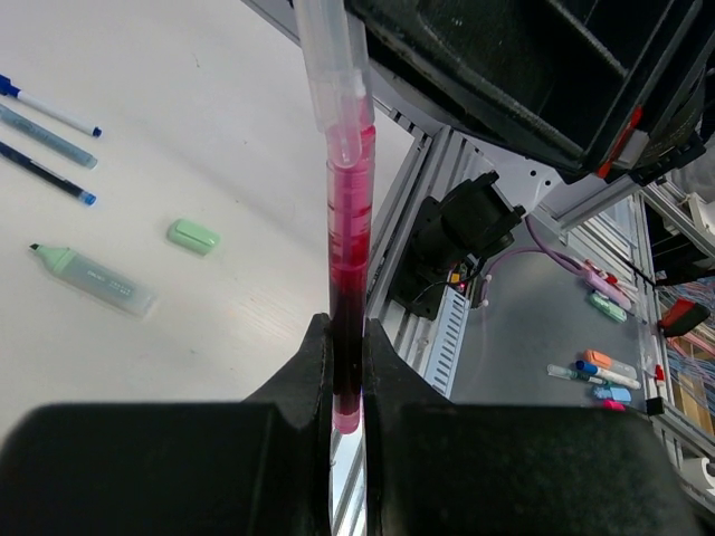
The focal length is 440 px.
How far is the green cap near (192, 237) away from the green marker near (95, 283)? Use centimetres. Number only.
9.3

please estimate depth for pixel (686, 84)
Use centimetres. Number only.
11.4

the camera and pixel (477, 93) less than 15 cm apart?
yes

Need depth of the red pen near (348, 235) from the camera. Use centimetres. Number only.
9.7

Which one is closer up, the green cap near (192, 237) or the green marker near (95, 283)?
green marker

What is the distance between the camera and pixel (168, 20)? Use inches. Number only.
21.6

